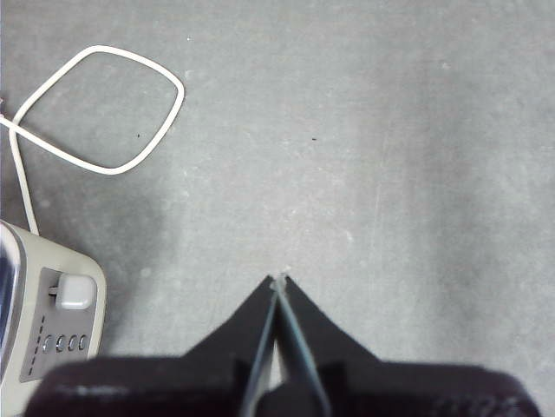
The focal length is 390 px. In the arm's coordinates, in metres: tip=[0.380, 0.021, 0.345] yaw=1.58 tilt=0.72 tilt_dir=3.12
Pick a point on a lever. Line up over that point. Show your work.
Lever: at (73, 291)
Spot straight below the gripper: (273, 330)
Offset right in the picture ≈ -0.160 m
Offset up in the picture ≈ 0.020 m
Picture right, in the arm's axes = (cos(yaw), sin(yaw)) = (cos(1.58), sin(1.58)) = (-0.009, 1.000)
Picture up, in the arm's axes = (-sin(yaw), cos(yaw)) = (-1.000, -0.009)
Move = offset right × picture right + offset up × picture up = -0.160 × (-0.009, 1.000) + 0.020 × (-1.000, -0.009) = (-0.019, -0.160) m
Goal = tip + move = (0.380, 0.021) + (-0.019, -0.160) = (0.361, -0.139) m
Length of the move = √((-0.019)² + (-0.160)²) = 0.161 m
Lined up before moving (within 0.02 m)? 0.161 ≥ 0.02, so no
